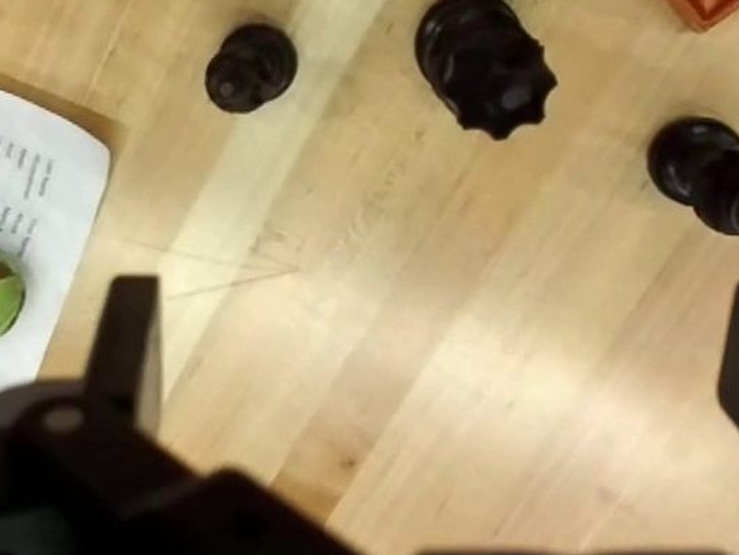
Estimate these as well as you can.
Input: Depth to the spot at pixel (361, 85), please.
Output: 0.362m
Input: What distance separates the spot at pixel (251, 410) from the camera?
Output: 0.404m
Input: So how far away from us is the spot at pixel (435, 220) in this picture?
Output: 0.377m
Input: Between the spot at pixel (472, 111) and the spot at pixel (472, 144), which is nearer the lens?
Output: the spot at pixel (472, 111)
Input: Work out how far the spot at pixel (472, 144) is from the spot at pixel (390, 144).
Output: 0.029m
